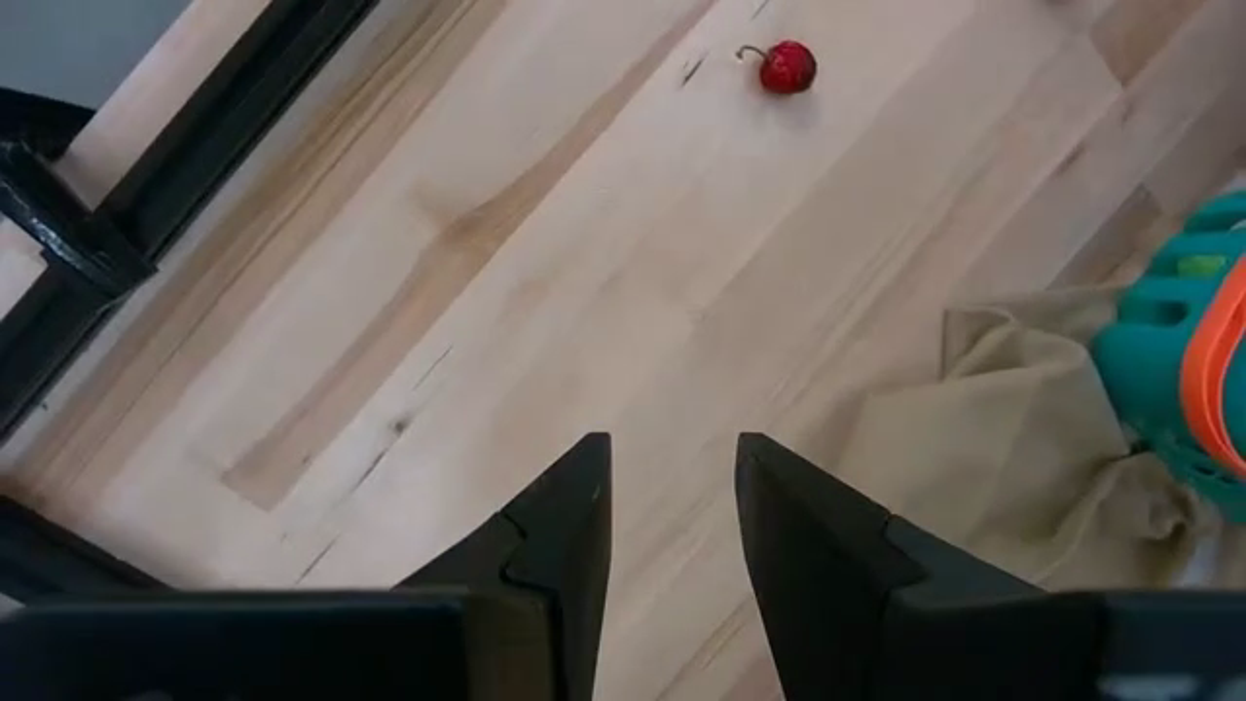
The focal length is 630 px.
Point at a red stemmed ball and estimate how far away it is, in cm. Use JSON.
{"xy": [783, 69], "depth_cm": 26.2}
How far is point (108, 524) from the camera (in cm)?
25.6
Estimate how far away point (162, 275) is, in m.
0.242
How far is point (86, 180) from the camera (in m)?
0.218
